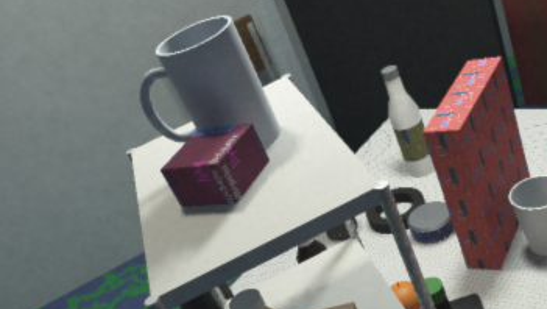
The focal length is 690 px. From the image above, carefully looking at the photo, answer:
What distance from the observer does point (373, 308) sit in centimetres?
74.3

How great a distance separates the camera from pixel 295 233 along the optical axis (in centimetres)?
50.8

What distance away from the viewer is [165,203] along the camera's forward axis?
2.051 feet

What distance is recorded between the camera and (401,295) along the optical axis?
3.384 feet

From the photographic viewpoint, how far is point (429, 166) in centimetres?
137.6

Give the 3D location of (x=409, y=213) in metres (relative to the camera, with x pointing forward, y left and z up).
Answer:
(1.256, -0.249, -0.107)

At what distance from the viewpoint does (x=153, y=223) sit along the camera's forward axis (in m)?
0.60

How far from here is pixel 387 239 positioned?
1255mm

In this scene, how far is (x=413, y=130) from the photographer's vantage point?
1.34 meters

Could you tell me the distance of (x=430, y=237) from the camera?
1.18 m
